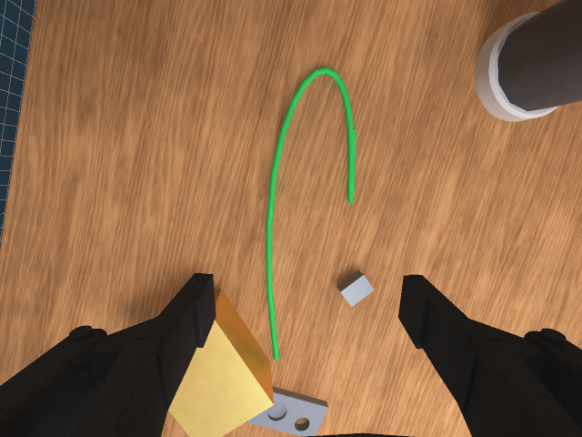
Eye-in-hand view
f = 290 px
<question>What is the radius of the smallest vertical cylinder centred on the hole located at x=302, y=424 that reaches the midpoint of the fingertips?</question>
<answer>21.1 centimetres</answer>
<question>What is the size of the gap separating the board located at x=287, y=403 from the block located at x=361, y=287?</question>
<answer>11.0 centimetres</answer>
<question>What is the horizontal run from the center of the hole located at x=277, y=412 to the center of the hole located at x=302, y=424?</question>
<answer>3.1 centimetres</answer>
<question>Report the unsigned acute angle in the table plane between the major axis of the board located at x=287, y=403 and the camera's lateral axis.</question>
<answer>22 degrees</answer>
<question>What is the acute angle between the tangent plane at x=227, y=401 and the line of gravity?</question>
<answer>90 degrees</answer>
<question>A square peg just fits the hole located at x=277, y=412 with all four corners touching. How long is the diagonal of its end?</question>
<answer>2.0 centimetres</answer>
